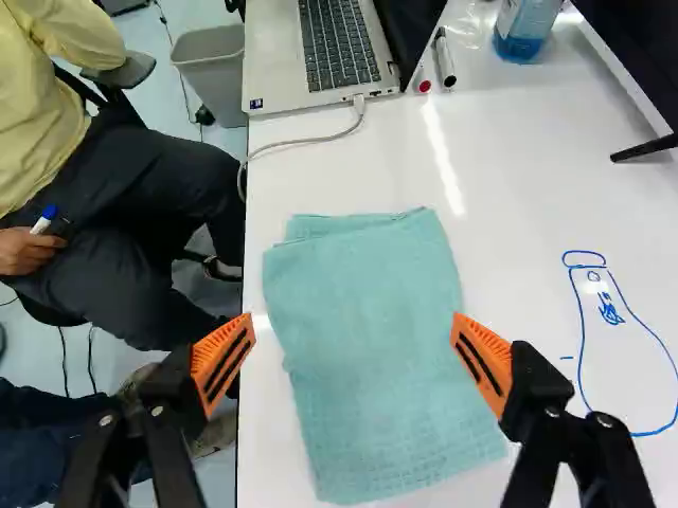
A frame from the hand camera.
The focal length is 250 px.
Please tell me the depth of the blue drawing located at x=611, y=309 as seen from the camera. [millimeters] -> 237 mm.
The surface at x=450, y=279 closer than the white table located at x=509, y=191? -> Yes.
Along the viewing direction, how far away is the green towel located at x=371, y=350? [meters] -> 0.221 m.
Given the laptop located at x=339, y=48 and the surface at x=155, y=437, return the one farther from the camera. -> The laptop located at x=339, y=48.
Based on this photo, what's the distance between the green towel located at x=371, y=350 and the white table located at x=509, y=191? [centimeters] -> 24.1 cm.
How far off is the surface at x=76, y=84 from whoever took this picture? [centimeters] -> 58.8 cm.
